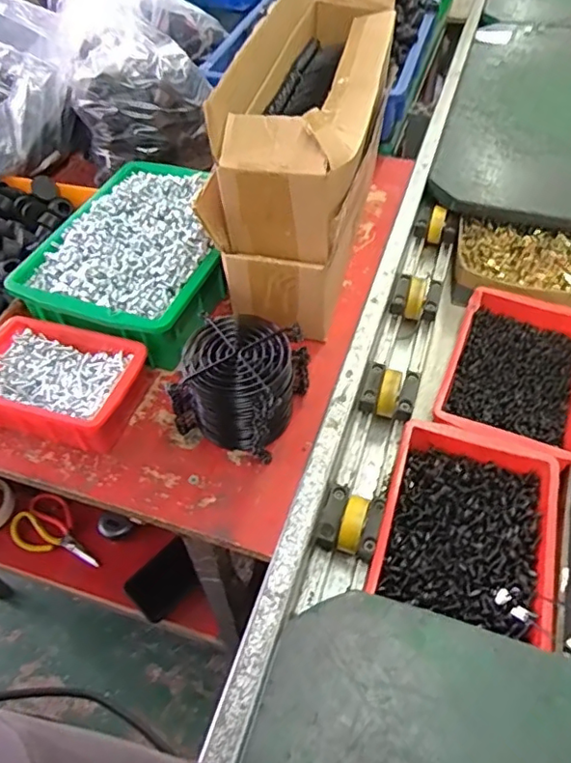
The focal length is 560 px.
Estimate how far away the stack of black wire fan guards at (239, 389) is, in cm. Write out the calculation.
Edges: (264, 319), (221, 448)
True size parallel to the image plane ≈ 11.8 cm
Apparent size = √((264 − 221)² + (448 − 319)²) = 136 px
Depth = focal length × true size ÷ apparent size = 560 × 11.8 ÷ 136 = 48.6 cm
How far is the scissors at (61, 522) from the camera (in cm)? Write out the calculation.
Edges: (11, 539), (98, 560)
True size parallel to the image plane ≈ 14.3 cm
Apparent size = √((98 − 11)² + (560 − 539)²) = 89 px
Depth = focal length × true size ÷ apparent size = 560 × 14.3 ÷ 89 = 90.0 cm
